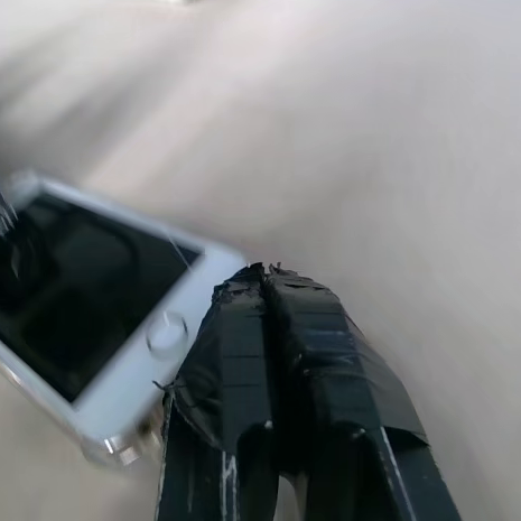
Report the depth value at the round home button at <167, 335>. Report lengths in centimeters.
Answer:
10.6
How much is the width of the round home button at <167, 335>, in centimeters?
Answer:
1.0
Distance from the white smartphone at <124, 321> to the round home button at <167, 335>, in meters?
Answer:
0.013
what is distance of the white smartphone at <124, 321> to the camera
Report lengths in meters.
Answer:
0.112
